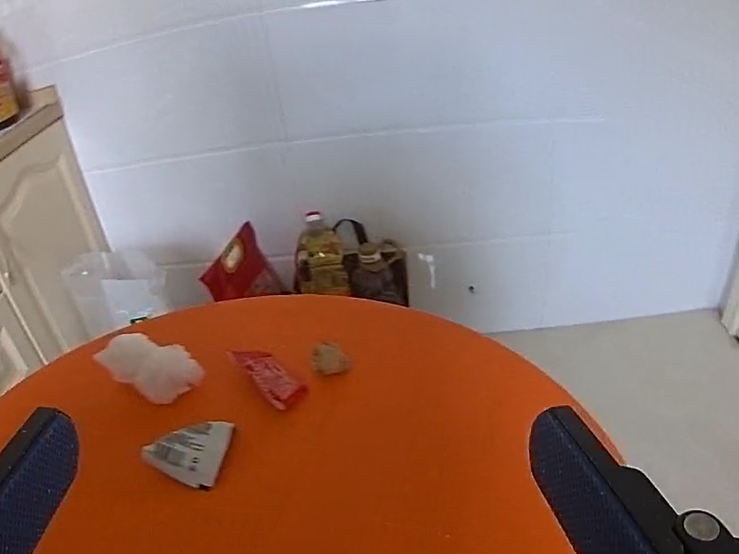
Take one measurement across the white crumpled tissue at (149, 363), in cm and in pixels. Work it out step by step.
Actual size: about 8.0 cm
Opposite edges: (109, 338), (189, 389)
Size in the image = sqrt((189 - 109)^2 + (389 - 338)^2) = 95 px
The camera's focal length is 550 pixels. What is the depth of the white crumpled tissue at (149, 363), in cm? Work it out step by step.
Distance from the camera = focal length * actual size / size in the image = 550 * 8.0 / 95 = 46.3 cm
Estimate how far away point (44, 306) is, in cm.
114.1
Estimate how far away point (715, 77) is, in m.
0.96
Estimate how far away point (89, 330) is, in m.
1.22
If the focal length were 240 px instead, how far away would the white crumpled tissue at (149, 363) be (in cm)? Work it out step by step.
Distance from the camera = focal length * actual size / size in the image = 240 * 8.0 / 95 = 20.2 cm
